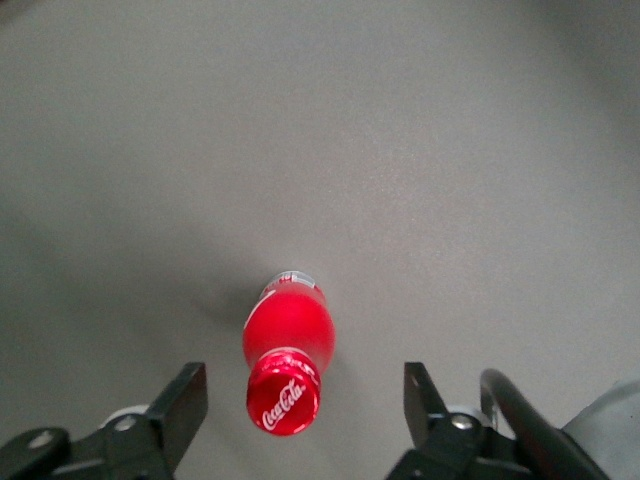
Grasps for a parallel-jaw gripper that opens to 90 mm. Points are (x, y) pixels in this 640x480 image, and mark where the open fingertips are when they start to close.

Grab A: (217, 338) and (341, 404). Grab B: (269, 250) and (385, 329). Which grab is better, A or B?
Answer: A

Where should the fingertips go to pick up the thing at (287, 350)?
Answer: [[224, 368], [339, 366]]

